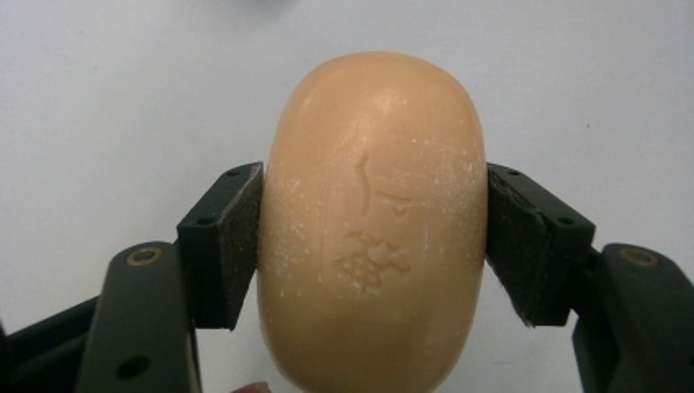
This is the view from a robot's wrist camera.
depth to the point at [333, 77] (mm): 93
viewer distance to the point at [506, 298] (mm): 162
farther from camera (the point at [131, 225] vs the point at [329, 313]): point at [131, 225]
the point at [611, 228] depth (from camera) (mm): 167
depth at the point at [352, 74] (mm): 92
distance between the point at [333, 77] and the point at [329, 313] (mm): 59
